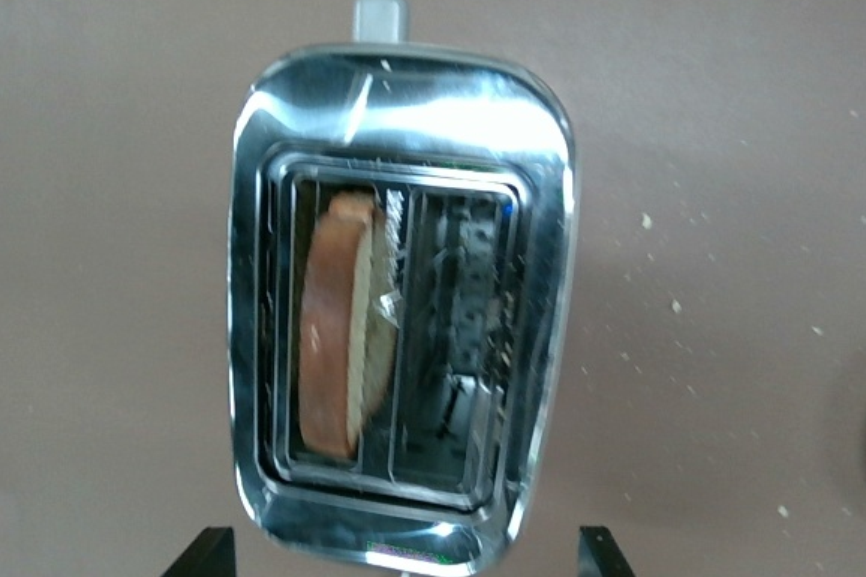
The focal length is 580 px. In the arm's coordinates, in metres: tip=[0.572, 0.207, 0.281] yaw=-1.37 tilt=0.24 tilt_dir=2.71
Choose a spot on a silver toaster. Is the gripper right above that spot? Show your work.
Silver toaster: pixel (459, 144)
Going straight down, the gripper lands at: (458, 383)
Gap right in the picture ≈ 0.004 m
Gap up in the picture ≈ 0.107 m
Picture right, in the arm's axes = (cos(yaw), sin(yaw)) = (cos(-1.37), sin(-1.37)) = (0.199, -0.980)
Picture up, in the arm's axes = (-sin(yaw), cos(yaw)) = (0.980, 0.199)
Move = gap right · picture right + gap up · picture up = 0.004 · (0.199, -0.980) + 0.107 · (0.980, 0.199) = (0.106, 0.017) m
Goal = tip + move = (0.572, 0.207) + (0.106, 0.017) = (0.678, 0.224) m
Length of the move = √(0.106² + 0.017²) = 0.107 m
Lined up (within 0.02 m)? 0.107 ≥ 0.02, so no
